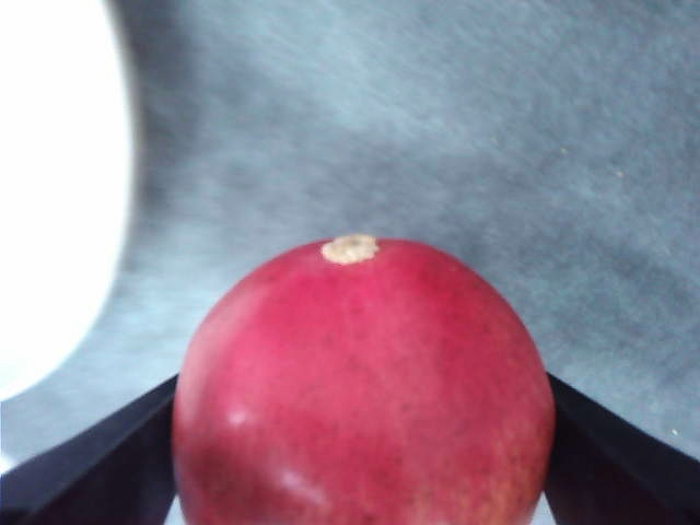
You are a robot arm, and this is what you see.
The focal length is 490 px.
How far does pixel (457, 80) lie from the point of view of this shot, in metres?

0.134 metres

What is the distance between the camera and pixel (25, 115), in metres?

0.160 metres

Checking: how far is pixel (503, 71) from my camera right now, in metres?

0.131 metres

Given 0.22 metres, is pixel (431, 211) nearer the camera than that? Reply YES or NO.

YES

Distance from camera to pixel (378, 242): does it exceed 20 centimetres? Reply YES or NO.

NO

